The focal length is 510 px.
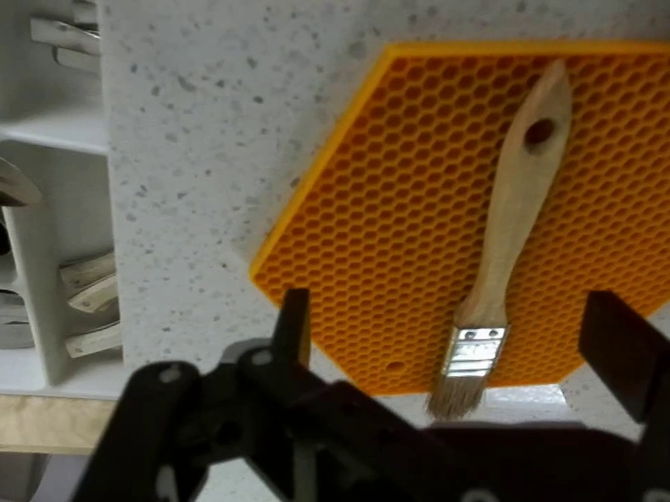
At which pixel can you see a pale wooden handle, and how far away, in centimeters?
(518, 189), 16.3 centimeters

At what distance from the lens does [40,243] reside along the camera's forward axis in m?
0.356

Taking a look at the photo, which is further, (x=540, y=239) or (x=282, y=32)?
(x=540, y=239)

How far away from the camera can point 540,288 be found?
0.209m

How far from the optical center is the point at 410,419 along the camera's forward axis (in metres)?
0.278

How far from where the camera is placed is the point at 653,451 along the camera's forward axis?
0.253ft

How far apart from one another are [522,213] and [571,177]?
0.022m

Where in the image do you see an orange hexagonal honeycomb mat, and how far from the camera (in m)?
(372, 229), 0.181 m

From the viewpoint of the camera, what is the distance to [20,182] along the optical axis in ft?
0.939

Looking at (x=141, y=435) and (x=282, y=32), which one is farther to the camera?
(x=282, y=32)

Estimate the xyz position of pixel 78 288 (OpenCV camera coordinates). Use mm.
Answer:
(-195, 29, 395)

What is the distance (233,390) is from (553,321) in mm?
162

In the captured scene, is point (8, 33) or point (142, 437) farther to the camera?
point (8, 33)

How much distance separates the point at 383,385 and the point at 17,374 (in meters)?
0.337

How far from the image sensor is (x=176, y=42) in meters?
0.142

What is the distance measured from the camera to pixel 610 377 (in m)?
0.141

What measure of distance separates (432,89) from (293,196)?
0.058 metres

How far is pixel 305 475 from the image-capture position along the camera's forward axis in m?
0.098

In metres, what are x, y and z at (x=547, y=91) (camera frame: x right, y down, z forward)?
(0.060, -0.045, 0.143)
